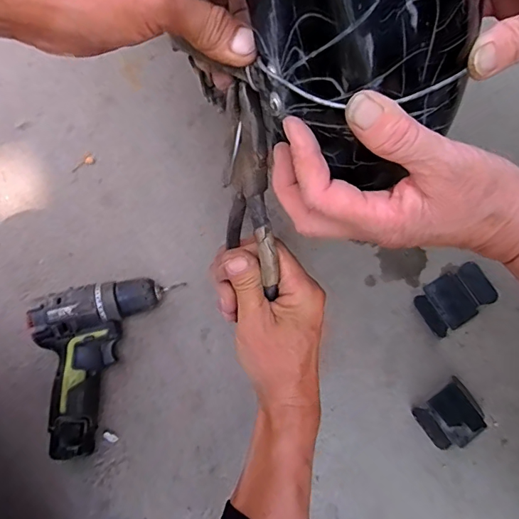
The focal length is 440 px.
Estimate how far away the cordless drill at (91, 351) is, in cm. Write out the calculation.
Endpoints: (152, 279), (53, 459)
True span ≈ 23.3 cm
Span in pixels = sqrt((152 - 53)^2 + (459 - 279)^2) = 205 px
Depth = focal length * true span / span in pixels = 440 * 23.3 / 205 = 50.0 cm
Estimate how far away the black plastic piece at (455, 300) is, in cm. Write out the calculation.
Endpoints: (423, 319), (486, 277)
True span ≈ 9.2 cm
Span in pixels = sqrt((486 - 423)^2 + (319 - 277)^2) = 76 px
Depth = focal length * true span / span in pixels = 440 * 9.2 / 76 = 53.3 cm
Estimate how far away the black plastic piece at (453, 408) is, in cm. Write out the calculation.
Endpoints: (433, 395), (470, 442)
True span ≈ 6.8 cm
Span in pixels = sqrt((470 - 433)^2 + (442 - 395)^2) = 60 px
Depth = focal length * true span / span in pixels = 440 * 6.8 / 60 = 49.9 cm
